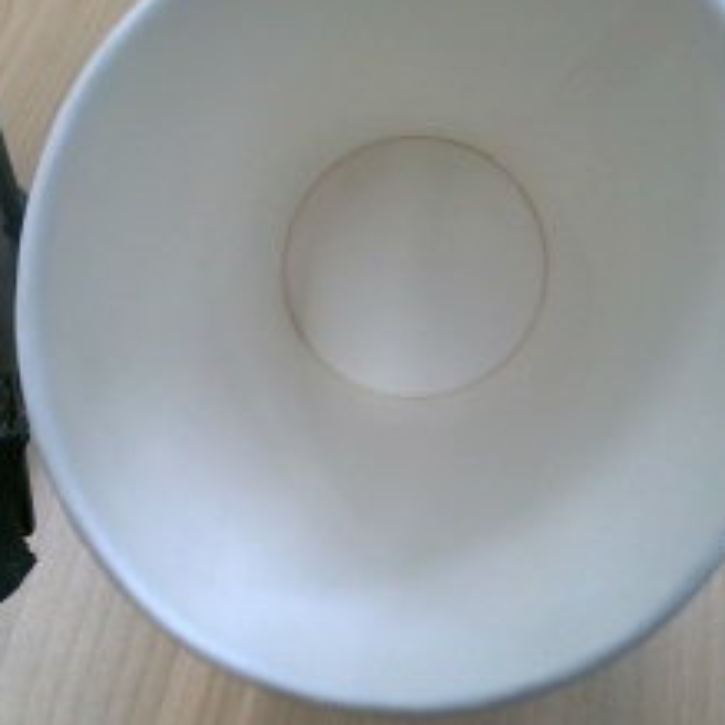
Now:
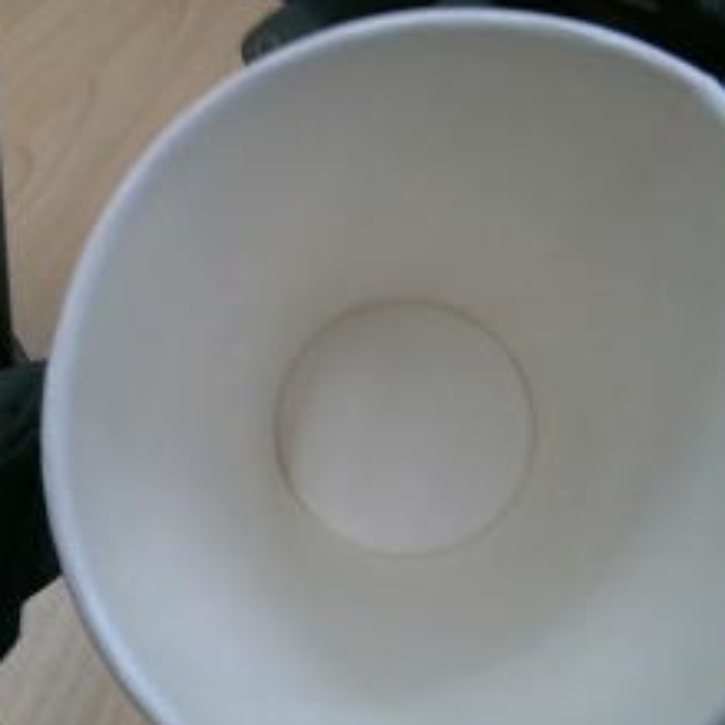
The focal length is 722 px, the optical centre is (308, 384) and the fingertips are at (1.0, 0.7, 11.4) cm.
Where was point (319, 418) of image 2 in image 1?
[328, 269]
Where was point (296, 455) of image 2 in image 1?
[307, 309]
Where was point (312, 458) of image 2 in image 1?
[325, 310]
